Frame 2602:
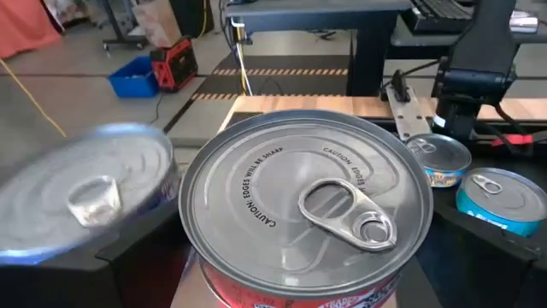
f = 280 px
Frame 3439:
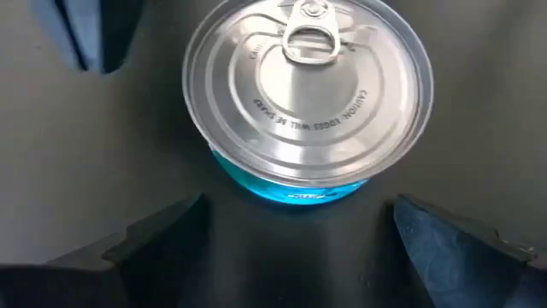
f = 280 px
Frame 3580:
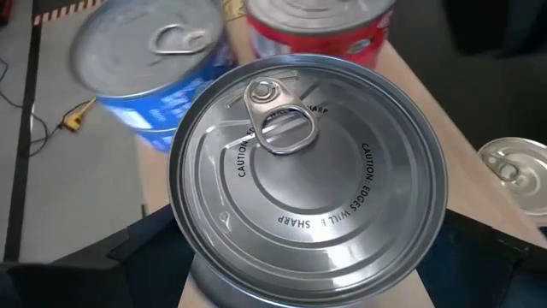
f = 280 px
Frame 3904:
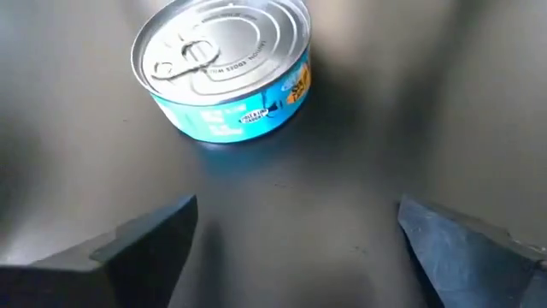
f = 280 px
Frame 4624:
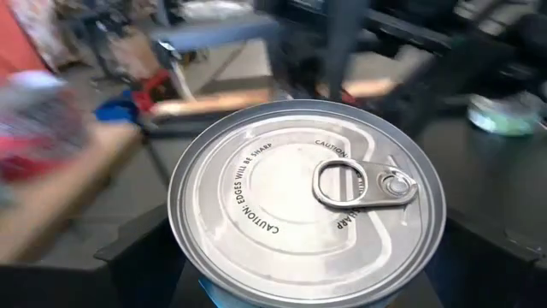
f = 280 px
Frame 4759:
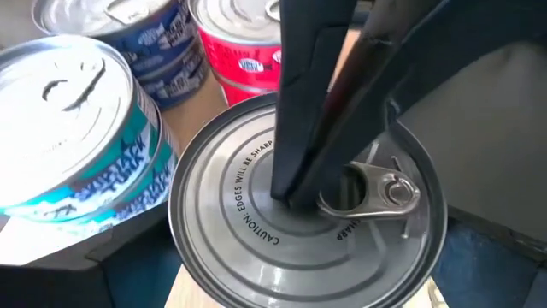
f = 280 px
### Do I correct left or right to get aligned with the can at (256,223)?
left

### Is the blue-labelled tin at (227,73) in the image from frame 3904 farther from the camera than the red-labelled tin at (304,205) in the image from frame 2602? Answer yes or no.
yes

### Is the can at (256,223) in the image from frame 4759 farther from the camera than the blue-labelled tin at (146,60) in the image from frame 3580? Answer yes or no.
no

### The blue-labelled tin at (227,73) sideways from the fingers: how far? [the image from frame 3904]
left: 29 millimetres

